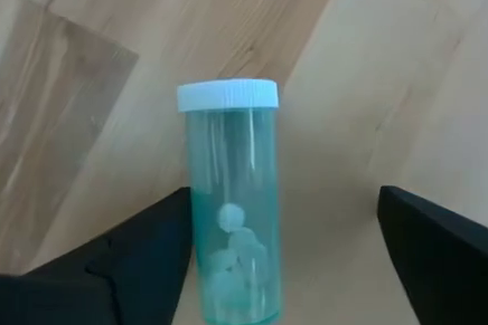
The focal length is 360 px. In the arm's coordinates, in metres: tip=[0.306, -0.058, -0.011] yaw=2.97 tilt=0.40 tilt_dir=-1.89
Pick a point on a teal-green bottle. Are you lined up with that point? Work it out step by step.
Teal-green bottle: pixel (230, 204)
Spot straight below the gripper: (284, 203)
Offset right in the image ~ -0.016 m
Offset up in the image ~ 0.001 m
Image right, in the arm's axes = (cos(yaw), sin(yaw)) = (cos(2.97), sin(2.97)) = (-0.985, 0.171)
Image up, in the arm's axes = (-sin(yaw), cos(yaw)) = (-0.171, -0.985)
Move = offset right * image right + offset up * image up = -0.016 * (-0.985, 0.171) + 0.001 * (-0.171, -0.985) = (0.016, -0.004) m
New position = tip + move = (0.306, -0.058) + (0.016, -0.004) = (0.322, -0.062) m
Length of the move = sqrt(0.016**2 + (-0.004)**2) = 0.016 m
Lined up (within 0.02 m)? 0.016 < 0.02, so yes
